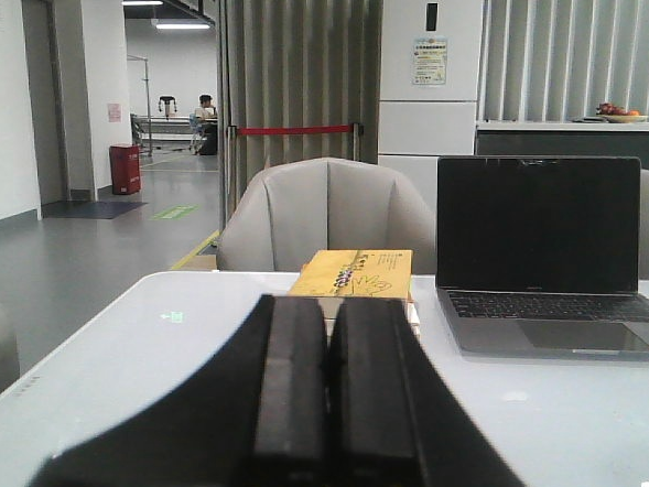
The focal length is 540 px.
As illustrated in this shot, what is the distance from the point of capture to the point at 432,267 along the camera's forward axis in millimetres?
1096

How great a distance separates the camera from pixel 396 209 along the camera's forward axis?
45.88 inches

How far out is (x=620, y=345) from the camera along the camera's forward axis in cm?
63.9

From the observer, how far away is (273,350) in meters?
0.095

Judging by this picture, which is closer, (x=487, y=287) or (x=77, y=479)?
(x=77, y=479)

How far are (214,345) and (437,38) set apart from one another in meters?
2.920

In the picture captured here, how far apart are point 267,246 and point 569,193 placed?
1.992 feet

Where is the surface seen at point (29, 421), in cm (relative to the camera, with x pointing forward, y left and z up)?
(50.9, 26.9, -16.1)

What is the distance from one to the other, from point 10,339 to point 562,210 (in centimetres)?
80.6

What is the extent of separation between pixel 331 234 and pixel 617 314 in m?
0.624

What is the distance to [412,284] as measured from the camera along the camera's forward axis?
0.873m

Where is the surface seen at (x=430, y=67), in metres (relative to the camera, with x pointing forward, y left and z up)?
(3.181, -0.633, 1.051)

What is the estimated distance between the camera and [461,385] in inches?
22.41

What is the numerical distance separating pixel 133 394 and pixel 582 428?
424mm

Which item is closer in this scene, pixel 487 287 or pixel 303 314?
pixel 303 314

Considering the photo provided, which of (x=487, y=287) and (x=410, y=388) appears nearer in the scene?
(x=410, y=388)

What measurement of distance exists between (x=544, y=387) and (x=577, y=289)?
306 millimetres

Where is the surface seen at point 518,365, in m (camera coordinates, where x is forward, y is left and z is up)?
(0.611, -0.216, -0.135)

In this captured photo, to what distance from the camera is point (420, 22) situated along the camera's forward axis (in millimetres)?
3121

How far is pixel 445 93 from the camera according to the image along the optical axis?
3.206 meters

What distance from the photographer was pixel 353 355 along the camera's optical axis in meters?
0.094

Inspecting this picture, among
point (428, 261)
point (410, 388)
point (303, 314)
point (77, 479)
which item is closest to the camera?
point (77, 479)

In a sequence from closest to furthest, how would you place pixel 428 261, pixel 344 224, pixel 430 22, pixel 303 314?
pixel 303 314 < pixel 428 261 < pixel 344 224 < pixel 430 22
